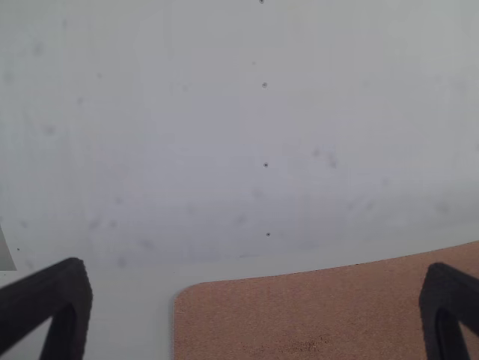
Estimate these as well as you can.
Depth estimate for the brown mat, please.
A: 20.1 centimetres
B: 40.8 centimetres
B
